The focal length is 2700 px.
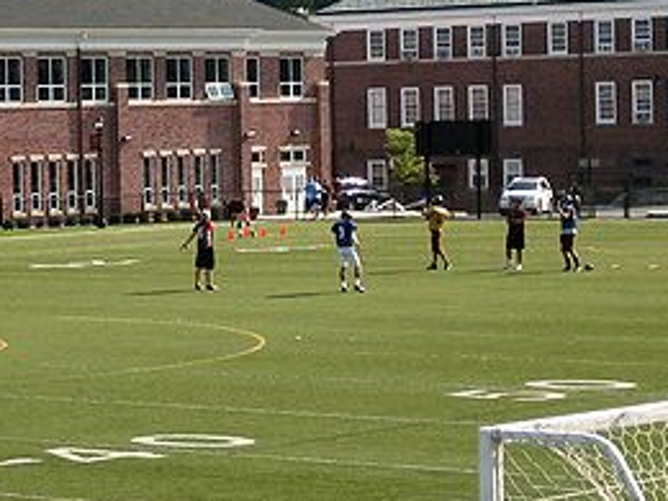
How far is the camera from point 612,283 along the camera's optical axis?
184 feet

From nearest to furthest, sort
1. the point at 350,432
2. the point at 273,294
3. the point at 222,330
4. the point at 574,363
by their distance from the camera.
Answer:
the point at 350,432
the point at 574,363
the point at 222,330
the point at 273,294

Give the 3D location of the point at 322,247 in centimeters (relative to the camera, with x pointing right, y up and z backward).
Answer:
(-32, 7, -7567)

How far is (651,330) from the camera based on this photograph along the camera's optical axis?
43.8m

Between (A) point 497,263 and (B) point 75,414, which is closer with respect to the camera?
(B) point 75,414

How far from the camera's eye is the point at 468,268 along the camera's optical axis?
207 feet

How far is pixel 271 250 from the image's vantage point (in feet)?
247

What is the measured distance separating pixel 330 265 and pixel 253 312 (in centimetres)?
1608

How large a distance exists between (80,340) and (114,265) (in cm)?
2398

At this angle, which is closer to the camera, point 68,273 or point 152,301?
point 152,301

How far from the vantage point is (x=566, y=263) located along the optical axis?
206 ft

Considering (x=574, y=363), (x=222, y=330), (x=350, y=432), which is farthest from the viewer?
(x=222, y=330)

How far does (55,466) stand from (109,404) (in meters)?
6.00

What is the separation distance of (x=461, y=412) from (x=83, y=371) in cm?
804

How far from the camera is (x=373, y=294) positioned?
177ft

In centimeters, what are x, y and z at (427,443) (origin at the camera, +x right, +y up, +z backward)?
(101, -208, -2921)

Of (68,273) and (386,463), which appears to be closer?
(386,463)

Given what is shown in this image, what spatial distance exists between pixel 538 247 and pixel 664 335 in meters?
30.4

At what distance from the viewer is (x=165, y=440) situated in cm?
2996

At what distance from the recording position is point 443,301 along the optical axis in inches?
2015

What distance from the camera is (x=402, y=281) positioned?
191 feet

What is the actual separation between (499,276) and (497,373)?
23.1 metres

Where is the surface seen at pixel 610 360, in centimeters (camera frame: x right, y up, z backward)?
(390, -156, -3846)
